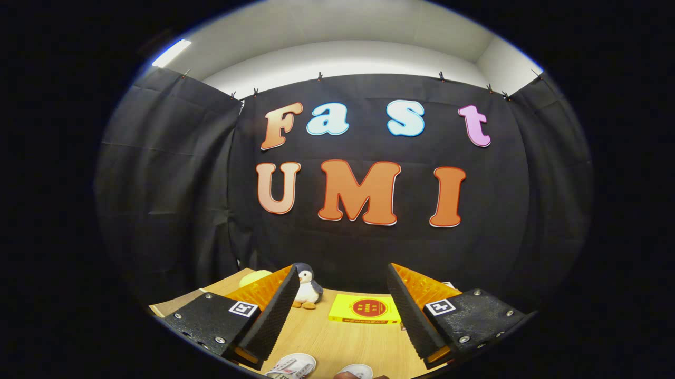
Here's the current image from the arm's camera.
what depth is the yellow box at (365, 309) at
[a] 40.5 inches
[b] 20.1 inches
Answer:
b
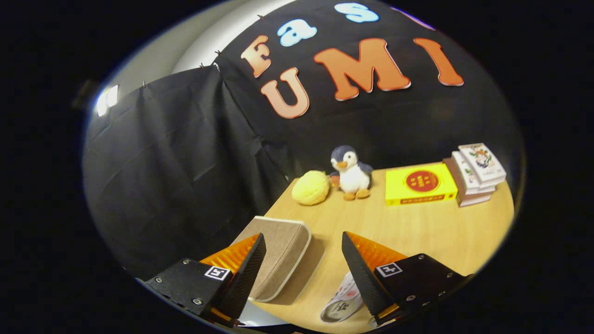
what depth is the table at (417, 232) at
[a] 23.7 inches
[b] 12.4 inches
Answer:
b
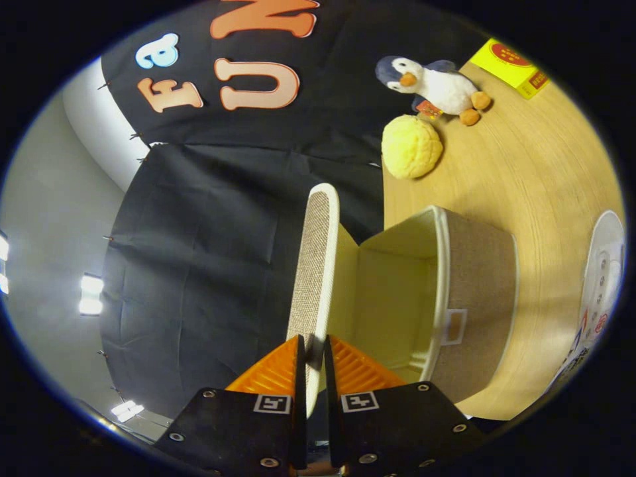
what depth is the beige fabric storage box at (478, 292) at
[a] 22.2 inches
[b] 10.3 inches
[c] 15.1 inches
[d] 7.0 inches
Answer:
d
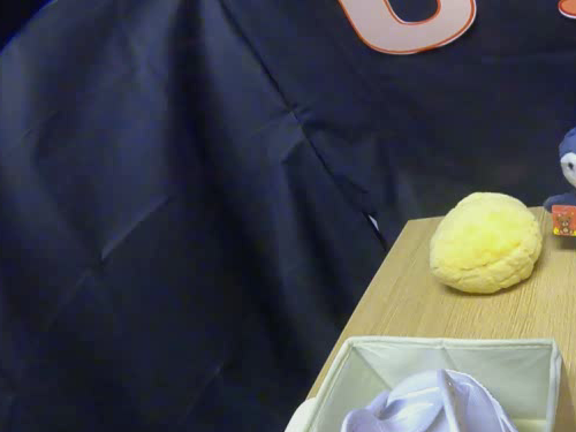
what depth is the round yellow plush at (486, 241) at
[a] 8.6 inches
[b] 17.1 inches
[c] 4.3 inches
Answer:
b
